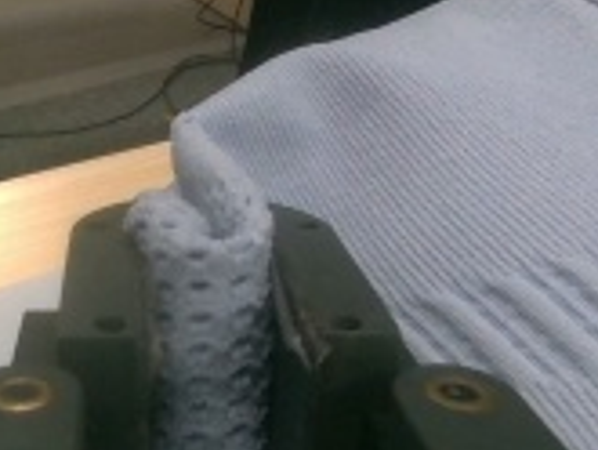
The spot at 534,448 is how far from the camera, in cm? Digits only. 6.8
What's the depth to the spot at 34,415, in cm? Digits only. 6.4
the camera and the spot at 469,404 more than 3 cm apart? yep
